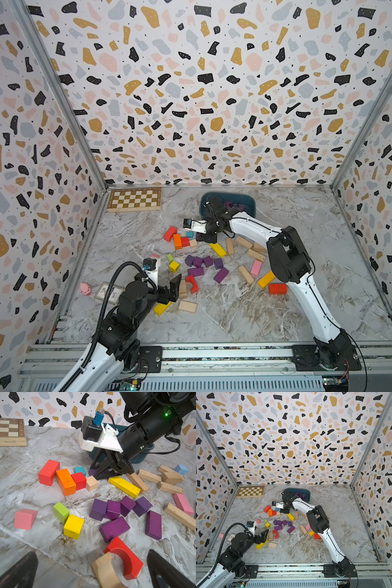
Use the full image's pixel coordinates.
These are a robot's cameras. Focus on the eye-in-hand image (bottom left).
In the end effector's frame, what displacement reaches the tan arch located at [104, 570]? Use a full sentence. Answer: Using the gripper's own axes, the move from the fingertips to the tan arch located at [104, 570] is 1.9 cm to the right, 9.1 cm down and 4.1 cm forward.
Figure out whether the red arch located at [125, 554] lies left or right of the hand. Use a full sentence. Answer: For alignment with the red arch located at [125, 554], the direction of travel is right.
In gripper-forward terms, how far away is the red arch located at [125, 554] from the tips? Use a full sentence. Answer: The forward offset of the red arch located at [125, 554] from the gripper's fingertips along the tool axis is 6.0 cm.
